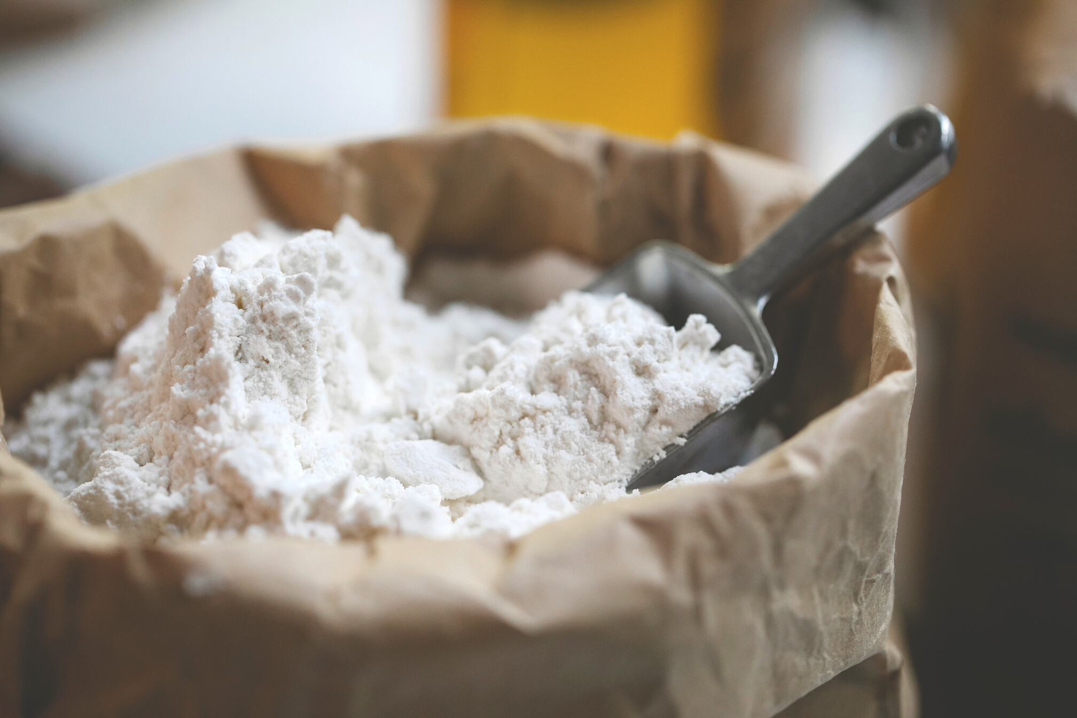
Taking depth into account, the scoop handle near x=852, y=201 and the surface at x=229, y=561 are 23 centimeters apart.
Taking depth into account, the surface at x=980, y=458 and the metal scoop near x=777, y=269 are 14 centimeters apart.
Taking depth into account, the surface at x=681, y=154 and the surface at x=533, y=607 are 24 centimeters apart.
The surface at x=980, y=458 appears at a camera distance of 43 centimeters.
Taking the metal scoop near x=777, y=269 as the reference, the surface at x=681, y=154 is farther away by 6 centimeters.
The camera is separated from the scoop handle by 35 centimeters.
